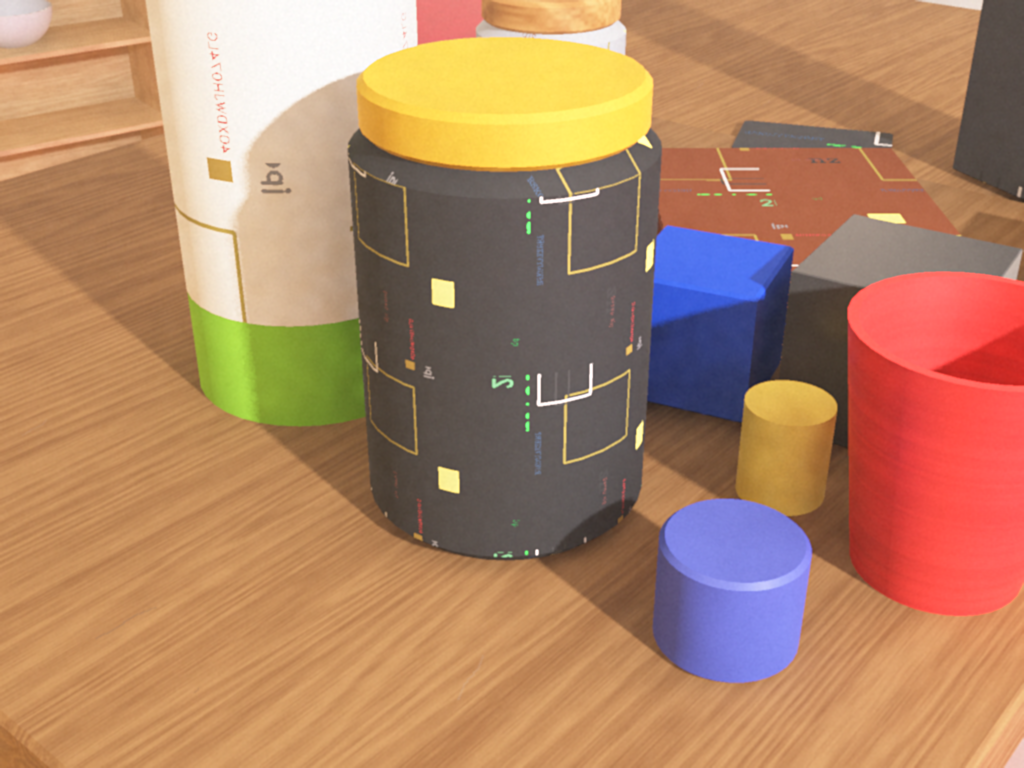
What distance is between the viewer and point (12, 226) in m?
0.608

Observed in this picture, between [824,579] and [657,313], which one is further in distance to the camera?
[657,313]

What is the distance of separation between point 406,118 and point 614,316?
78mm

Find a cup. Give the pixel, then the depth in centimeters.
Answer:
(938,440), 32.0 centimeters

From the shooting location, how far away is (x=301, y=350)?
1.407 feet

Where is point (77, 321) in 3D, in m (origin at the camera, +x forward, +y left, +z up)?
(0.517, 0.181, 0.026)

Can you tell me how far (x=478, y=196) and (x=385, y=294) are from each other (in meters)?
0.045

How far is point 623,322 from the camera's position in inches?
13.62

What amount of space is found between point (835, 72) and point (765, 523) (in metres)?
0.589

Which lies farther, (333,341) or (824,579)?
(333,341)

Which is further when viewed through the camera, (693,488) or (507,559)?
(693,488)

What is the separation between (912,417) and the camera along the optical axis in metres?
0.322

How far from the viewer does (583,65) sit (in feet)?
1.137

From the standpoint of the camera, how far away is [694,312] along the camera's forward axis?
427 millimetres

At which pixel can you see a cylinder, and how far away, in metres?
(785, 446), 0.383 metres

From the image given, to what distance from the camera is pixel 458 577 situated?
0.369 m

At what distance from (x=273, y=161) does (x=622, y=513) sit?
15.7 cm

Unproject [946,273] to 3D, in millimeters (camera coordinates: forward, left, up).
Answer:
(366, -128, 33)

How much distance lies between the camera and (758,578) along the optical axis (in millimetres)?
315
